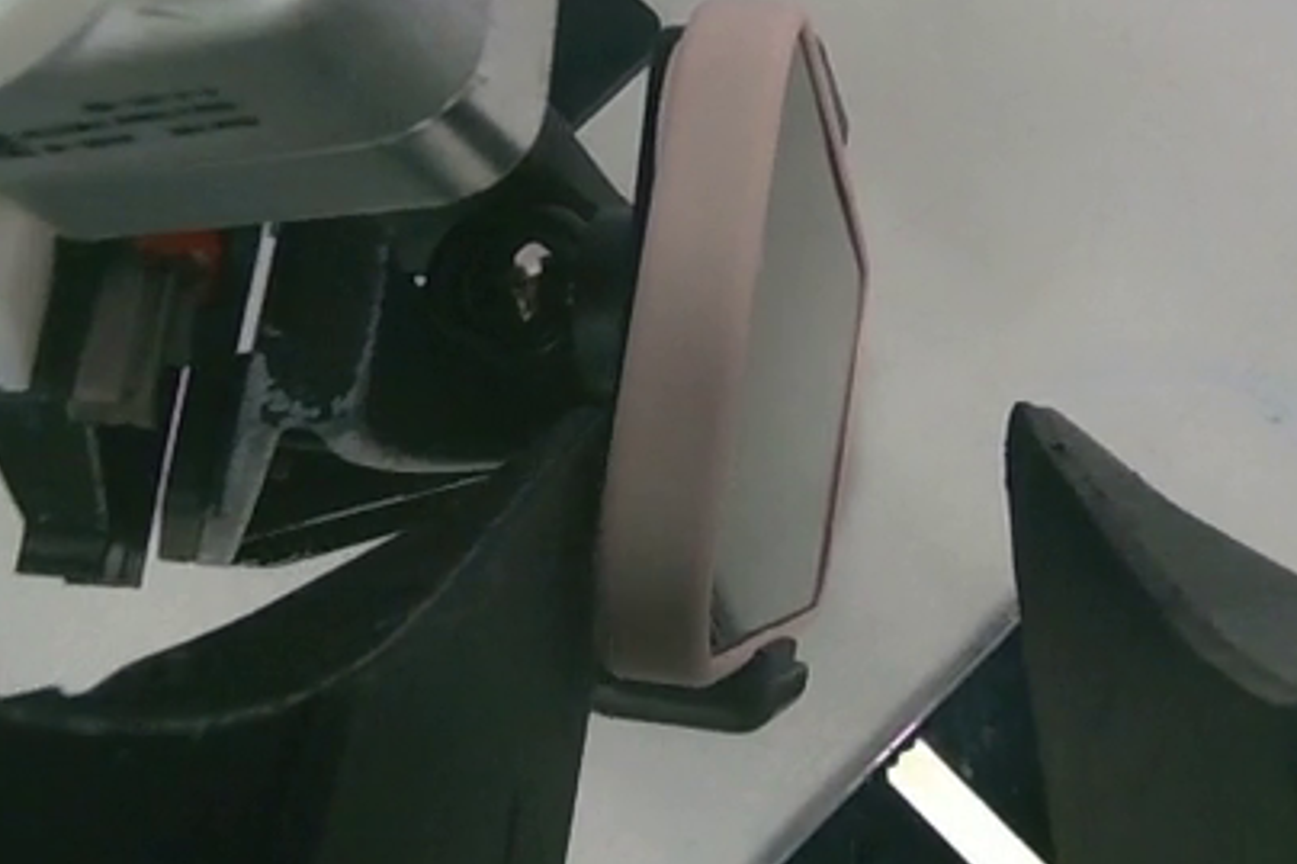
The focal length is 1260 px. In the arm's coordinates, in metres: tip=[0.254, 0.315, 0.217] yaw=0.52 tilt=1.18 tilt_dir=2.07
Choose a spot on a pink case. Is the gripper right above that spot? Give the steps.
Pink case: at (736, 62)
Spot straight below the gripper: (792, 570)
Error right in the image ~ -0.009 m
Error up in the image ~ 0.034 m
Image right, in the arm's axes = (cos(yaw), sin(yaw)) = (cos(0.52), sin(0.52)) = (0.868, 0.497)
Image up, in the arm's axes = (-sin(yaw), cos(yaw)) = (-0.497, 0.868)
Move = error right * image right + error up * image up = -0.009 * (0.868, 0.497) + 0.034 * (-0.497, 0.868) = (-0.025, 0.025) m
Goal = tip + move = (0.254, 0.315) + (-0.025, 0.025) = (0.229, 0.340) m
Length of the move = sqrt((-0.025)**2 + 0.025**2) = 0.035 m
Lined up (within 0.02 m)? 0.035 >= 0.02, so no
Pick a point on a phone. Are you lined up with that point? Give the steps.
Phone: at (749, 281)
Spot straight below the gripper: (792, 570)
Error right in the image ~ -0.007 m
Error up in the image ~ 0.011 m
Image right, in the arm's axes = (cos(yaw), sin(yaw)) = (cos(0.52), sin(0.52)) = (0.868, 0.497)
Image up, in the arm's axes = (-sin(yaw), cos(yaw)) = (-0.497, 0.868)
Move = error right * image right + error up * image up = -0.007 * (0.868, 0.497) + 0.011 * (-0.497, 0.868) = (-0.012, 0.006) m
Goal = tip + move = (0.254, 0.315) + (-0.012, 0.006) = (0.242, 0.321) m
Length of the move = sqrt((-0.012)**2 + 0.006**2) = 0.013 m
Lined up (within 0.02 m)? 0.013 < 0.02, so yes
